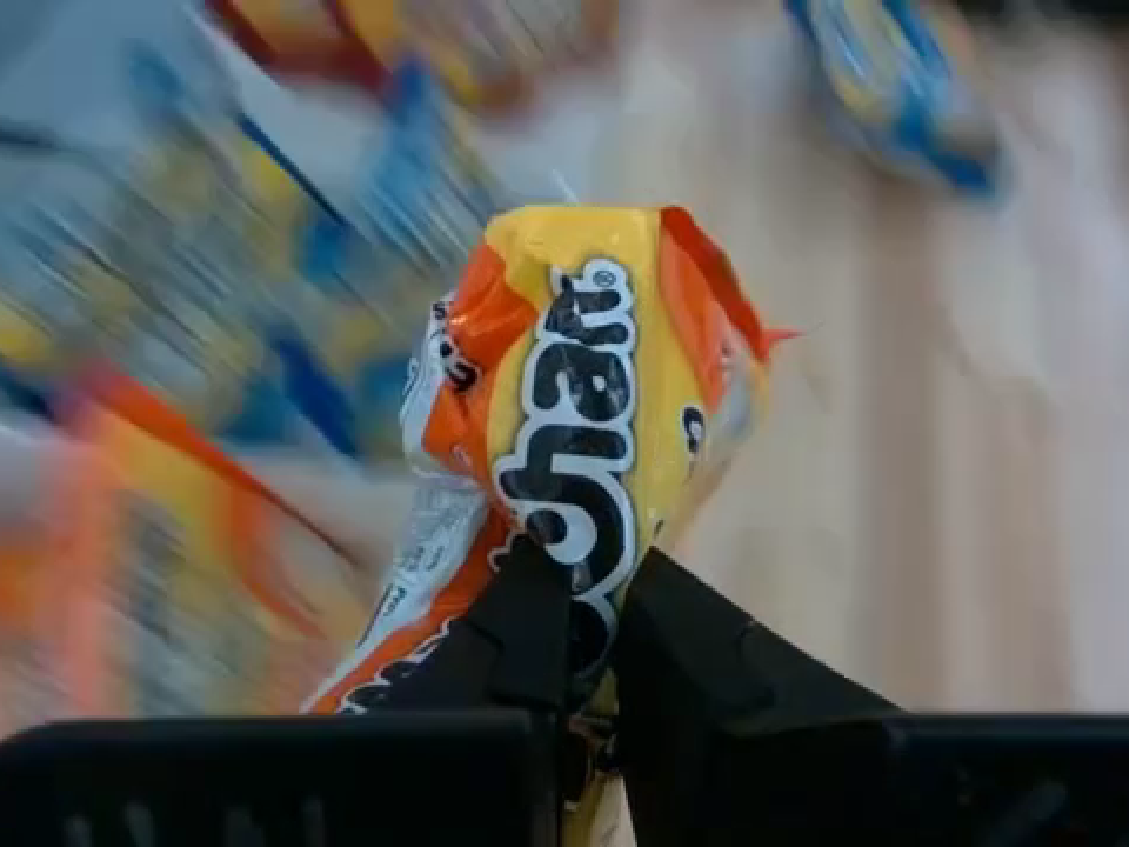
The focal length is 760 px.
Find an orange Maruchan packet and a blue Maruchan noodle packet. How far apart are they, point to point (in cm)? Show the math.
Orange Maruchan packet: at (586, 387), depth ≈ 9.3 cm
Blue Maruchan noodle packet: at (890, 45), depth ≈ 37.9 cm
Difference across the image ≈ 26.1 cm
Depth difference = 37.9 - 9.3 = 28.6 cm
Straight-line distance = √(difference across the image² + depth difference²) = √(26.1² + 28.6²) = 38.7 cm
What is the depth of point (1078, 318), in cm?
35.8
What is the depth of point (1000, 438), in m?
0.33
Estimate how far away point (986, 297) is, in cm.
36.4
